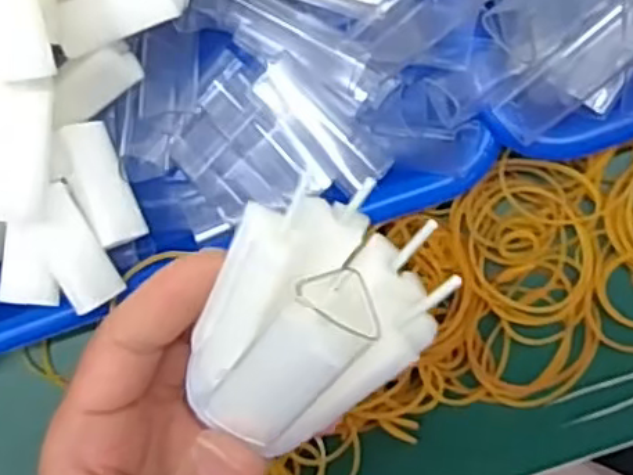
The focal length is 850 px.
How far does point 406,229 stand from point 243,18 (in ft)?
0.313

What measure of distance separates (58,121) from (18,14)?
5.1 centimetres

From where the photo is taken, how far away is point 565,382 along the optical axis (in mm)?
320

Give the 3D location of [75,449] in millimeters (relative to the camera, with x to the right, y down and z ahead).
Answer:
(-69, 61, 244)

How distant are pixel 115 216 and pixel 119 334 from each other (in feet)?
0.265

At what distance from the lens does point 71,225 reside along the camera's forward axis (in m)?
0.307

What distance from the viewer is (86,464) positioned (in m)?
0.245

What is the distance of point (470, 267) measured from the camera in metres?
0.313

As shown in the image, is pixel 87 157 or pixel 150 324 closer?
pixel 150 324

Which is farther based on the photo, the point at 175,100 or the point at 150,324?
the point at 175,100

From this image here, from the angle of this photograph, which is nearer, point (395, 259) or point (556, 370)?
point (395, 259)

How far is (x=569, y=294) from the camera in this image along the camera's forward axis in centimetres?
31.4

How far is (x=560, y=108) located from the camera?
0.925 feet

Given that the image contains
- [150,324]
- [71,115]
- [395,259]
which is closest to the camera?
[395,259]

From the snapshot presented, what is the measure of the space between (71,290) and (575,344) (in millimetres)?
189

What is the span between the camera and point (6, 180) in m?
0.280

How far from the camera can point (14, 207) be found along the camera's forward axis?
282mm

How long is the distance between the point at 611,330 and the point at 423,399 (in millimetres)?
77

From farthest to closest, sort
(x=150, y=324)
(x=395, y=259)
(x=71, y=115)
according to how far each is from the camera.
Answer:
(x=71, y=115) > (x=150, y=324) > (x=395, y=259)

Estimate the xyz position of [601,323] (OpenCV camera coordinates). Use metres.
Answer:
(0.109, 0.033, 0.316)

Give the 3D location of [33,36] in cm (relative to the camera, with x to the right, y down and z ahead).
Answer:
(-8.7, -6.2, 26.7)

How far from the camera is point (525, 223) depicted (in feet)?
1.022

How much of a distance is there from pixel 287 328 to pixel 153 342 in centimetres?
7.4
